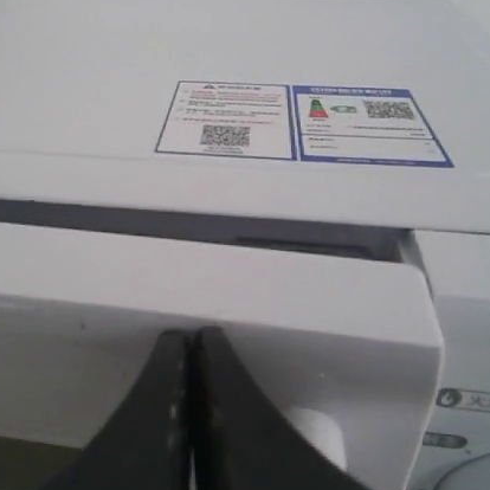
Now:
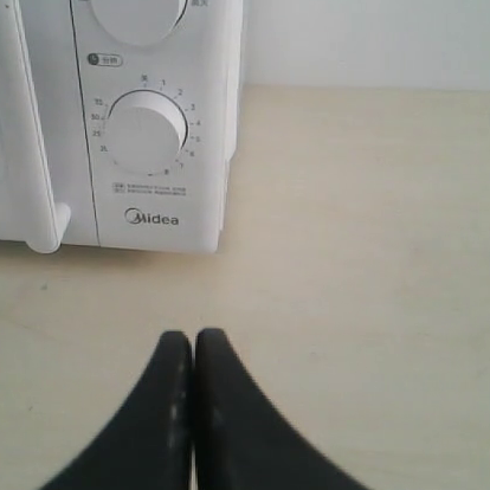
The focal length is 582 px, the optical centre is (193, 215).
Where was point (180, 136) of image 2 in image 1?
out of view
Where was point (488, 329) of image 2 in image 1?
out of view
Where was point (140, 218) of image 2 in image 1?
out of view
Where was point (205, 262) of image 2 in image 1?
out of view
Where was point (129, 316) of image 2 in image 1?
out of view
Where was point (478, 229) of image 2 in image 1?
out of view
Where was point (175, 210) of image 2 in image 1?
out of view
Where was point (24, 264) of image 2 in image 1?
out of view
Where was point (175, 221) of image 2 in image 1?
out of view
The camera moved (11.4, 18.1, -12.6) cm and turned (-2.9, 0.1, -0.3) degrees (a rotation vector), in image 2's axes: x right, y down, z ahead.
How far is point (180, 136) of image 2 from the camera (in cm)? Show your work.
Same point in image 1: out of view, so can't triangulate
Depth by eye ≈ 32.0 cm
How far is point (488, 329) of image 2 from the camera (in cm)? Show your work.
Same point in image 1: out of view, so can't triangulate
Depth by eye ≈ 35.5 cm
